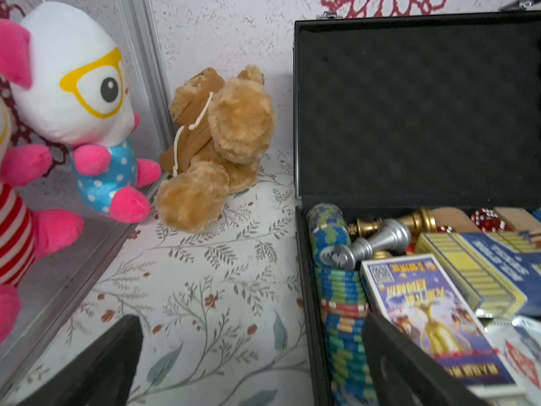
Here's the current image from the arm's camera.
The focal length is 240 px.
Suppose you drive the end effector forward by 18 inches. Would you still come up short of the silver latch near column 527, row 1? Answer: no
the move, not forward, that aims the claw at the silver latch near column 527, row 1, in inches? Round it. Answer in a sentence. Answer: The end effector points straight at the silver latch near column 527, row 1 after shifting 12 inches right and 6 inches up.
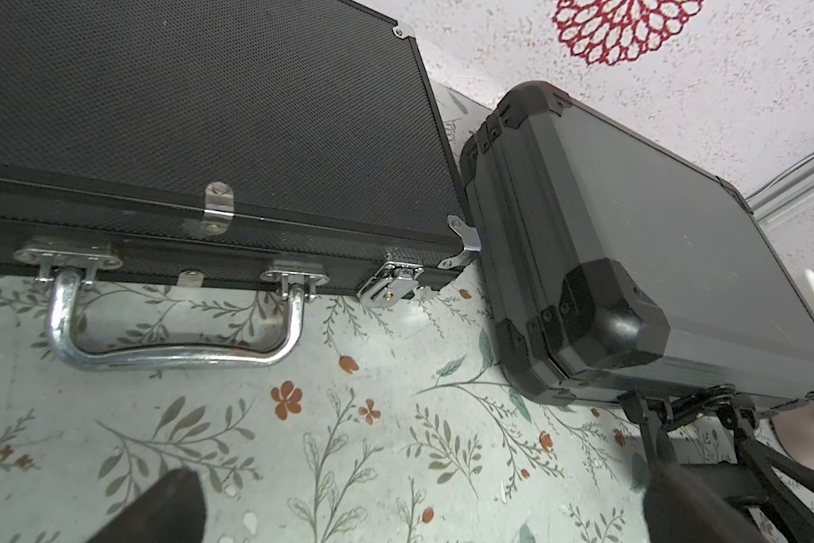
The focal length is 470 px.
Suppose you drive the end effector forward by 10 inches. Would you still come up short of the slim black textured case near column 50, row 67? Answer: no
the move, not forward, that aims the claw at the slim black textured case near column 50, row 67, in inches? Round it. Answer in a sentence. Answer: The end effector points straight at the slim black textured case near column 50, row 67 after shifting 6 inches left and 2 inches up.
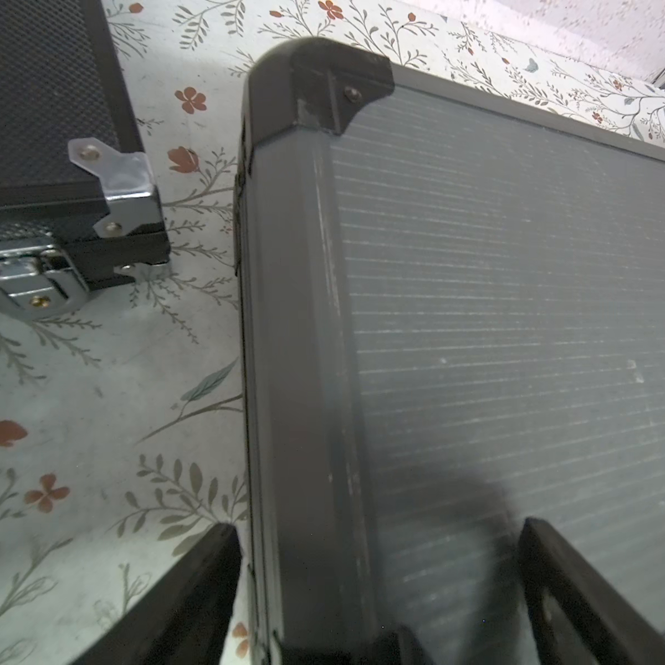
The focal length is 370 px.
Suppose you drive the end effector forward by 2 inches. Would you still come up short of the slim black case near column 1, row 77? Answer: yes
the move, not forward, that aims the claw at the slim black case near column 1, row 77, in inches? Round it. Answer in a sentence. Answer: The end effector points straight at the slim black case near column 1, row 77 after shifting 5 inches left and 4 inches up.
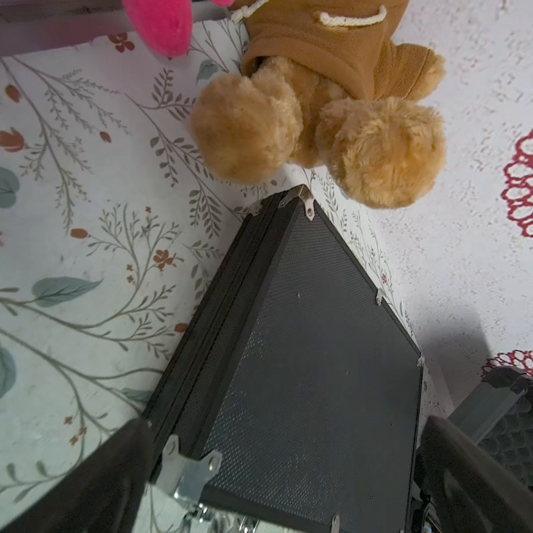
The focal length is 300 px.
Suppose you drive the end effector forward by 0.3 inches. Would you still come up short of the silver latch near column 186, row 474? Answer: yes
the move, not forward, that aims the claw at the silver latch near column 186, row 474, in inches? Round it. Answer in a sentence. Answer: The end effector points straight at the silver latch near column 186, row 474 after shifting 2 inches left and 2 inches down.
